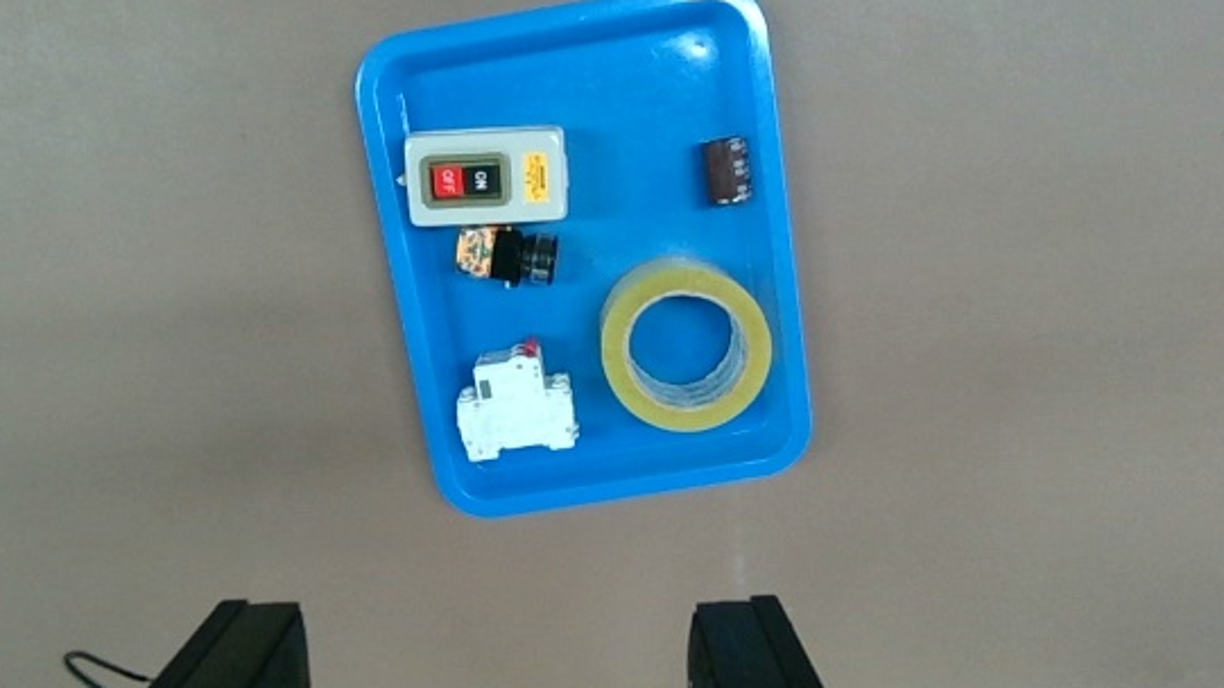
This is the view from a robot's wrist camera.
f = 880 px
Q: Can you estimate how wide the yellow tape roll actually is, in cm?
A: Roughly 11 cm.
